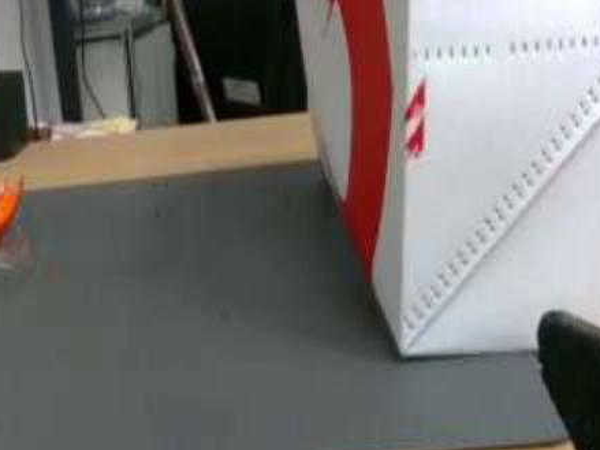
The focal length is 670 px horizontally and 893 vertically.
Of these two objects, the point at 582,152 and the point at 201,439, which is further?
the point at 582,152

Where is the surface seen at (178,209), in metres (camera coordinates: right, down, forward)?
(-0.099, -0.009, 0.529)

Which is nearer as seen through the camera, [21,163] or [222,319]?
[222,319]

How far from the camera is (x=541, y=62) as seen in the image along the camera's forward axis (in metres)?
0.28

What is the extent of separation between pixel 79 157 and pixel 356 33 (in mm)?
484

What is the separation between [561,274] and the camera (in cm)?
29.6

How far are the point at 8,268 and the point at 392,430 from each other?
0.944 ft

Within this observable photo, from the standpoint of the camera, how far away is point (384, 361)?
301 mm

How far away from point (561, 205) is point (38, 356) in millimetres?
245

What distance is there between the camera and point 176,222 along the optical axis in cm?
49.9

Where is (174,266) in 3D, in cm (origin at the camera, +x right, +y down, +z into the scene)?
(-8.1, 2.0, 41.8)

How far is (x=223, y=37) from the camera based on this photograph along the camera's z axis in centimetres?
274.5

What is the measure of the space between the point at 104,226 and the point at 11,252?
7.4 centimetres

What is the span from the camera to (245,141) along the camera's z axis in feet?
2.40

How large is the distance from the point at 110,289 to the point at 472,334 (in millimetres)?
211

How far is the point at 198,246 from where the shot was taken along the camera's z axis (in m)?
0.45

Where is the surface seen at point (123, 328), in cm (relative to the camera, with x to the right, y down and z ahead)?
(-9.4, 4.1, 34.2)

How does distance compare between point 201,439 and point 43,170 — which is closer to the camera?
point 201,439

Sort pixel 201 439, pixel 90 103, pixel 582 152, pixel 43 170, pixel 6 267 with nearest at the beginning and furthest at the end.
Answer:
pixel 201 439 < pixel 582 152 < pixel 6 267 < pixel 43 170 < pixel 90 103

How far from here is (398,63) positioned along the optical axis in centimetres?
28.1

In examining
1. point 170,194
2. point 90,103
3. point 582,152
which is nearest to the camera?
point 582,152

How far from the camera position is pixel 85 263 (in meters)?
0.43
